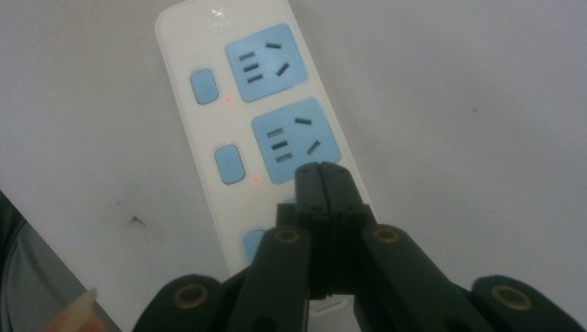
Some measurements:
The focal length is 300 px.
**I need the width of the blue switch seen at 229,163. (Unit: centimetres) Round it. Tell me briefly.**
Something like 1 centimeter.

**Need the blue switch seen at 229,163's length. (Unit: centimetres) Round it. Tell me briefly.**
It's about 2 centimeters long.

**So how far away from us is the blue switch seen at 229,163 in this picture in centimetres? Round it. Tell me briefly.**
That's 14 centimeters.

